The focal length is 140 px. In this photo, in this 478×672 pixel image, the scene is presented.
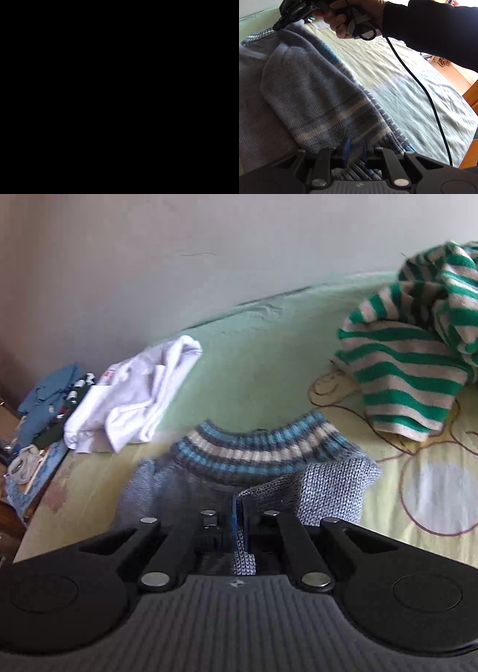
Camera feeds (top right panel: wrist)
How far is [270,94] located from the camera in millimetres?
168

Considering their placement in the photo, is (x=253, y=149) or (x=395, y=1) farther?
(x=395, y=1)

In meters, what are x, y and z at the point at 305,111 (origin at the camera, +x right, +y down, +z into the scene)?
(-0.068, 0.018, 0.171)

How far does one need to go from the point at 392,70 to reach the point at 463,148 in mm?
224

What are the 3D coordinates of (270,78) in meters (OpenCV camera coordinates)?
(-0.130, -0.030, 0.178)

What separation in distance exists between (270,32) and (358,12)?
0.26m

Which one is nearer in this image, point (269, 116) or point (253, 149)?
point (253, 149)

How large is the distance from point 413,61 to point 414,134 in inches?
8.49

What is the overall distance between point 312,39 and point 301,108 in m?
0.17

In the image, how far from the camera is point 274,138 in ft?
0.47

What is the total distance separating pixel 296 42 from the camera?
0.826 feet

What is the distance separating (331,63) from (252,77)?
144 millimetres

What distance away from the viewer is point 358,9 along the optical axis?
19.0 cm

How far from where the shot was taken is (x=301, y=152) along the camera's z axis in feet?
0.28

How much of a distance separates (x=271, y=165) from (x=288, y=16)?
26.2cm

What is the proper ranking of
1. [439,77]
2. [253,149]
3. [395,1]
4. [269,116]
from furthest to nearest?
[395,1] > [439,77] > [269,116] > [253,149]

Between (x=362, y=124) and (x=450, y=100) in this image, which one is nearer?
(x=362, y=124)

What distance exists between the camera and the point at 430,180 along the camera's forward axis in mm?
53

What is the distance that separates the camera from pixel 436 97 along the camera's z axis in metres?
0.28

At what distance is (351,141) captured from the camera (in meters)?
0.17

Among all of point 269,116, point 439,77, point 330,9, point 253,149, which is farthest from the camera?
point 439,77

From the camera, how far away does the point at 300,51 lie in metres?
0.23

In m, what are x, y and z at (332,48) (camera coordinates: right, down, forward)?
(-0.060, -0.113, 0.307)
